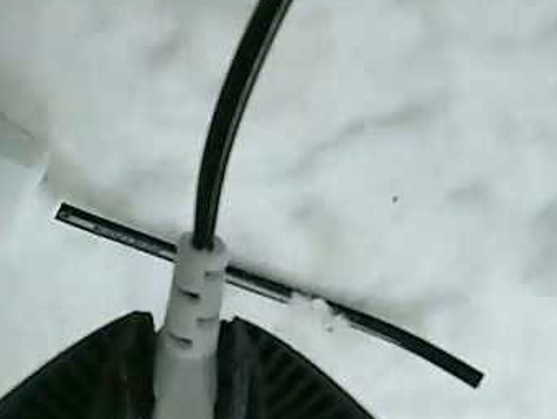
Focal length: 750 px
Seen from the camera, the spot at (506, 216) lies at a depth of 0.217 metres.
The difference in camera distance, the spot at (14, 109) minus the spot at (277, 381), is 0.074 metres.
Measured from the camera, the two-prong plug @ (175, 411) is 0.124 metres away.
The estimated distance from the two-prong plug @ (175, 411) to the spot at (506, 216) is 0.127 metres.
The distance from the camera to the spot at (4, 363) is 0.215 metres.
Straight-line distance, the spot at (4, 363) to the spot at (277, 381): 0.128 metres.
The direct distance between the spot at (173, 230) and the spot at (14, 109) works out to 0.054 metres.
